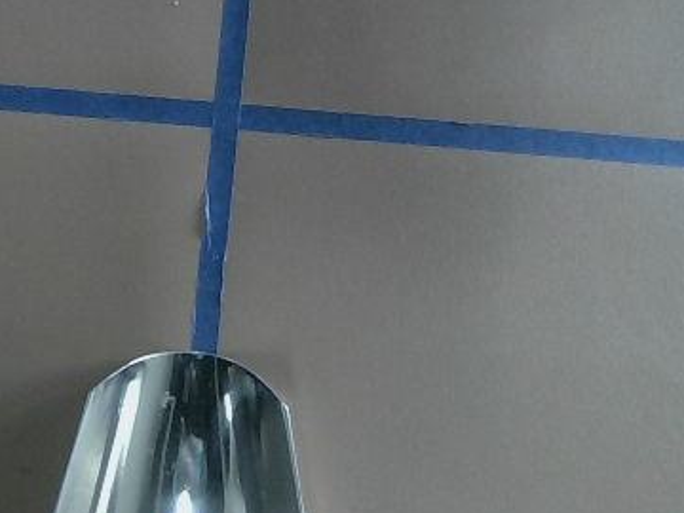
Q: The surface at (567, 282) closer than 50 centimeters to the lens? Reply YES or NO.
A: YES
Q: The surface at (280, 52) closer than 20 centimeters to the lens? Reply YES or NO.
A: NO
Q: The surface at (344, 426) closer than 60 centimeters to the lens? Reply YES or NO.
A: YES
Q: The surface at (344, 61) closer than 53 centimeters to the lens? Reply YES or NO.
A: YES
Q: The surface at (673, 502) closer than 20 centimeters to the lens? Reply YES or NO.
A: NO
